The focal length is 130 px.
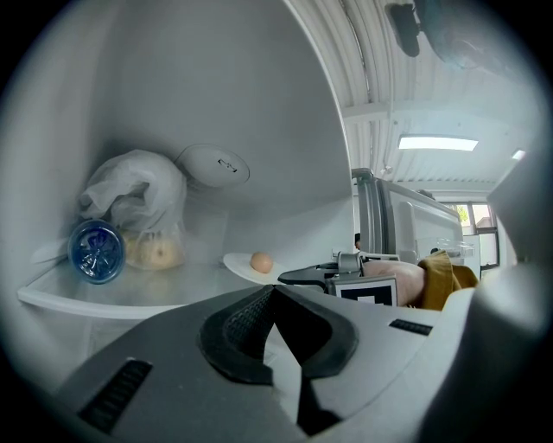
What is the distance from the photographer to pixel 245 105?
105 mm

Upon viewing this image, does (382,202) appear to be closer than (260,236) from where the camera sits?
Yes

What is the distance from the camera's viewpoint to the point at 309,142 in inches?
5.89

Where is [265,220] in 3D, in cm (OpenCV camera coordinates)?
(-2.7, -0.5, 38.6)

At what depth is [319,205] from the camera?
1.003 ft

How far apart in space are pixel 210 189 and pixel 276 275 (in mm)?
250

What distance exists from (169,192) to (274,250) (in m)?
0.268

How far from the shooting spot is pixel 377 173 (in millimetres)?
1880

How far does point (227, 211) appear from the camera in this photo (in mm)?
459

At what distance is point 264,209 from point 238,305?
33.3 centimetres

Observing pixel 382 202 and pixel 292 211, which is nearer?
pixel 382 202

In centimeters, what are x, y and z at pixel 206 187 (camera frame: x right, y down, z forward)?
(-16.2, -8.2, 28.2)

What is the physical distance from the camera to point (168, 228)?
8.35 inches

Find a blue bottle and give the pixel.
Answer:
(96, 252)

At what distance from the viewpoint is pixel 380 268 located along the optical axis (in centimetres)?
13.1

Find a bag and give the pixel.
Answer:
(139, 203)

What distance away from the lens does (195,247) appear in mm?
369

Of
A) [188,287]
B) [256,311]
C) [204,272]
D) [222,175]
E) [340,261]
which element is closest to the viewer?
[256,311]

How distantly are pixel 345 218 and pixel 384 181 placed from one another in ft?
0.422
